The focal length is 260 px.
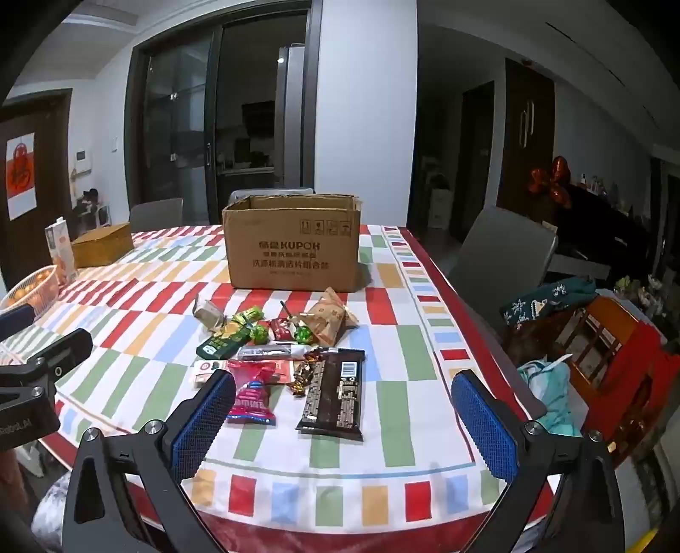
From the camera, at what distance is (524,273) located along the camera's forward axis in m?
0.634

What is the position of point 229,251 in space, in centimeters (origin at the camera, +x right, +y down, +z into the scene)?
(-19.9, -7.3, 42.1)

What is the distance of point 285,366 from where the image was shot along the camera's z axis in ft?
0.986

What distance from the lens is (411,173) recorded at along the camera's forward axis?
1.444 meters

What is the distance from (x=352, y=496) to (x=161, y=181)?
2.220 m

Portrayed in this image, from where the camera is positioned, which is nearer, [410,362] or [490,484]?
[490,484]

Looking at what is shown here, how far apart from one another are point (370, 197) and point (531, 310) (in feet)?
4.016

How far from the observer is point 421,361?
1.051 ft

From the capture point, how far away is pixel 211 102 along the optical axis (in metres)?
1.246

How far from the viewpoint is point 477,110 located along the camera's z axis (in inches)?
91.36

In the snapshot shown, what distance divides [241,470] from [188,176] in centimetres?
199.5

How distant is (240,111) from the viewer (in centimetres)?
272.2

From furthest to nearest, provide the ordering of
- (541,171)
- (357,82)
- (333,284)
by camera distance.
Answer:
1. (541,171)
2. (357,82)
3. (333,284)

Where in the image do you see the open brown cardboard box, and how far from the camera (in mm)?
(293, 251), 420 mm

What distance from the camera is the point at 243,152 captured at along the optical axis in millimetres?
3053

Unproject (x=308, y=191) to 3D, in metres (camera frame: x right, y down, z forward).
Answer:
(-0.134, -0.389, 0.947)

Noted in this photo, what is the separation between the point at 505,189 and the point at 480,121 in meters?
1.040

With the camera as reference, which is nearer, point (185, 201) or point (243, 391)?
point (243, 391)
